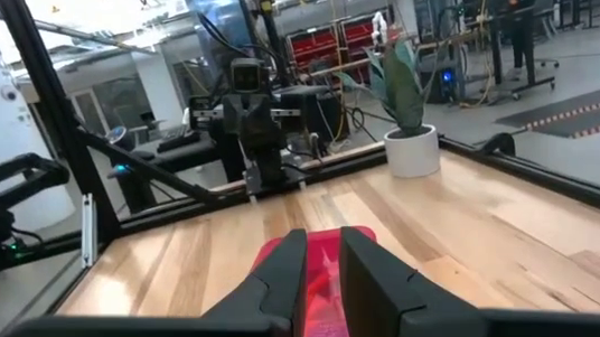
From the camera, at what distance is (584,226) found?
42.6 cm

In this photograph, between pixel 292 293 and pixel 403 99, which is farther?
pixel 403 99

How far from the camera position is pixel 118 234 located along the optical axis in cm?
73.1

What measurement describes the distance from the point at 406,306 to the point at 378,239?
0.448 meters

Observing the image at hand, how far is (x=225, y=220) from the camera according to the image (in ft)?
2.252

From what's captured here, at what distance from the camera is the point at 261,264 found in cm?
7.9

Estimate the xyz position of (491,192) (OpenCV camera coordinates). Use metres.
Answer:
(0.285, 0.035, 0.549)

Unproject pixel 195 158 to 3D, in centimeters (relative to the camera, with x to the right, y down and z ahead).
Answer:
(-39.7, -3.8, 135.4)

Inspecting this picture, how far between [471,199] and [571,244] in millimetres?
150

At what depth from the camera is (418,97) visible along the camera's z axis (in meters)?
0.685

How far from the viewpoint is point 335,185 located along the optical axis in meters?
0.723

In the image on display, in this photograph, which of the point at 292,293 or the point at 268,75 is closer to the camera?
the point at 292,293

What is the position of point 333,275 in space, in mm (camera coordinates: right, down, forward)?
(36, 119, 399)

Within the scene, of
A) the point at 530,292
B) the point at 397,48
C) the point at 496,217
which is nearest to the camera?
the point at 530,292

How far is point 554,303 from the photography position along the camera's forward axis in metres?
0.330

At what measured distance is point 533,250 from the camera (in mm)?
405

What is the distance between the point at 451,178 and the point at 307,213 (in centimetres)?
25.2

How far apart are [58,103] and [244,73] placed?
14.21 inches

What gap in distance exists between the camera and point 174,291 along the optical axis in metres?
0.474

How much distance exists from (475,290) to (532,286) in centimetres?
5.1

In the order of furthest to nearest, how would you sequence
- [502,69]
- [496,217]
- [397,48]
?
[502,69] > [397,48] > [496,217]

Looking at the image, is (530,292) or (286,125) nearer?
(530,292)

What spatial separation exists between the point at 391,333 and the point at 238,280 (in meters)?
0.433
